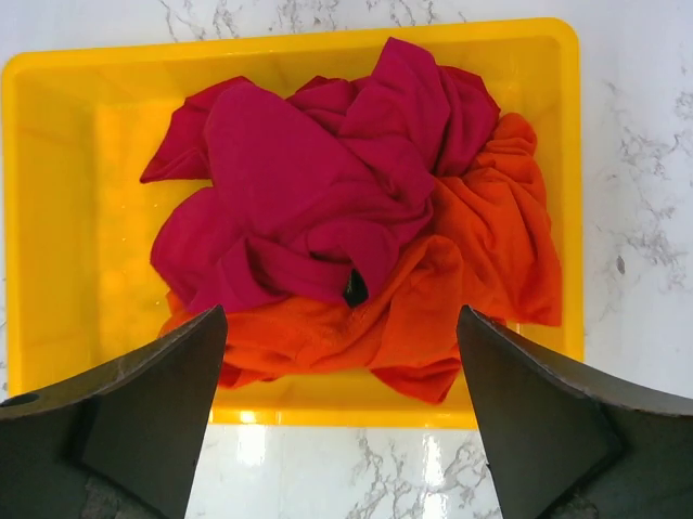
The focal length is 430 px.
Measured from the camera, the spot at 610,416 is 6.4 cm away.
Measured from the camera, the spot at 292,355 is 24.1 cm away.
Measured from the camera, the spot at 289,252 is 23.9 cm away.
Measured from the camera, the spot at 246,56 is 26.6 cm away.
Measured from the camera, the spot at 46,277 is 30.0 cm away.
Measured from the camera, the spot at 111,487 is 7.7 cm away.
